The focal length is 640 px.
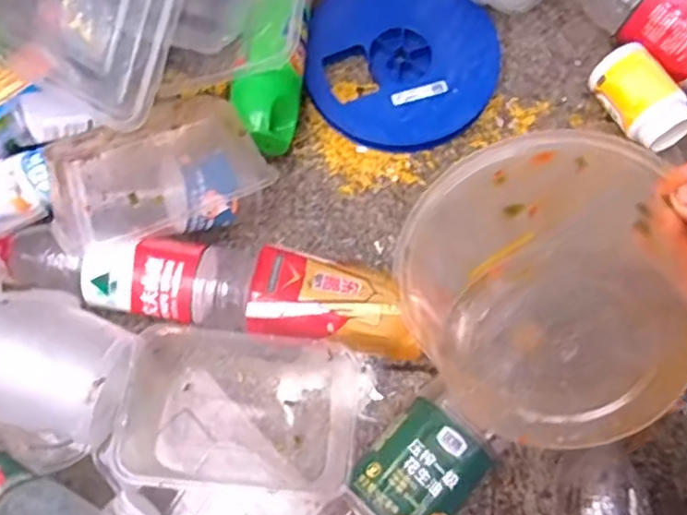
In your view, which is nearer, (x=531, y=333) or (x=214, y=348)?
(x=531, y=333)

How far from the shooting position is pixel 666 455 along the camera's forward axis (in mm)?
512

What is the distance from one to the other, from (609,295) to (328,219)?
320mm

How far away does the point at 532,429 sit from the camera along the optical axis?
317mm

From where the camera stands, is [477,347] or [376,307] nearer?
[477,347]

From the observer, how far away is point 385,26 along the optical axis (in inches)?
23.42

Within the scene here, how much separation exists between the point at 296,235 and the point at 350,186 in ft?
0.214

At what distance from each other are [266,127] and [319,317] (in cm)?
16.9

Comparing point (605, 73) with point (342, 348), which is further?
point (605, 73)

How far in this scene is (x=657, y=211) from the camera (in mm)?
298

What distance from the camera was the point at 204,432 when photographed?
1.689 feet

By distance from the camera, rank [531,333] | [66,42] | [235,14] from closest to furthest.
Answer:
[531,333]
[66,42]
[235,14]

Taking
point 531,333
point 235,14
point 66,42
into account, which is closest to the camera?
point 531,333

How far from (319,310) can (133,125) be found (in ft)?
0.633

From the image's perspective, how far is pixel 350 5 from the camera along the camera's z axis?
1.992 feet

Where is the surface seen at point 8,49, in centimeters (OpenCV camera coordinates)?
(-26.1, -16.2, 50.5)

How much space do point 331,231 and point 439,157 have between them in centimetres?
11.9

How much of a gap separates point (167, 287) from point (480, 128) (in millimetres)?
310

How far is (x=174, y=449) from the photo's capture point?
512 mm

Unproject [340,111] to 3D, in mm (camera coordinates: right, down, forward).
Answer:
(-3, -132, 579)

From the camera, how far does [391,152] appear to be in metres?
0.577

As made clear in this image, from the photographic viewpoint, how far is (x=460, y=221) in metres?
0.332

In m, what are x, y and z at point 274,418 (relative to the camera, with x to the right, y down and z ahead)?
(-0.056, 0.132, 0.516)
